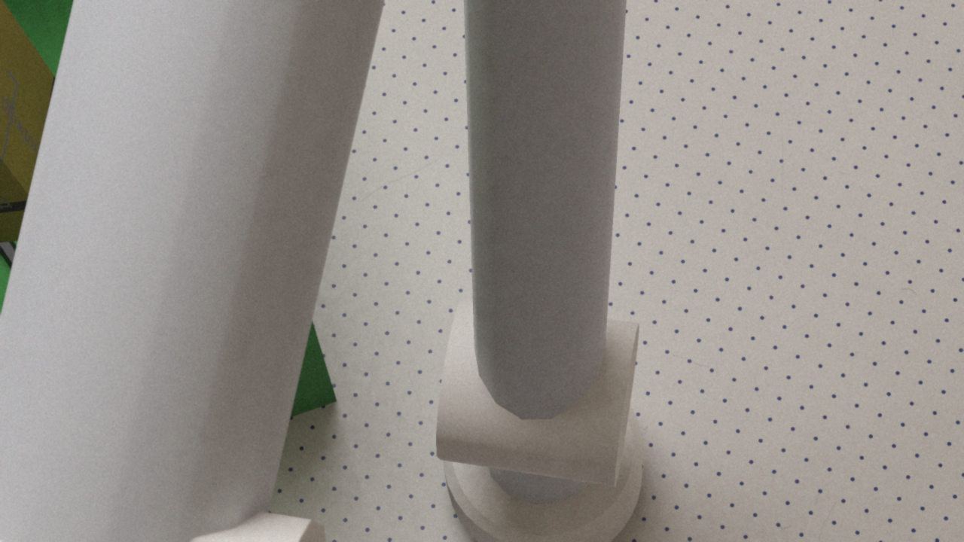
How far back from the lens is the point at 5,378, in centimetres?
about 35.2 cm
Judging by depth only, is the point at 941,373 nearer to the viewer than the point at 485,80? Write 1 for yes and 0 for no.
0
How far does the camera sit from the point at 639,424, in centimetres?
about 98.1 cm
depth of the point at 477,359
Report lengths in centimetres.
about 84.6 cm
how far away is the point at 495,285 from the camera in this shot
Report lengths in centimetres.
about 78.5 cm
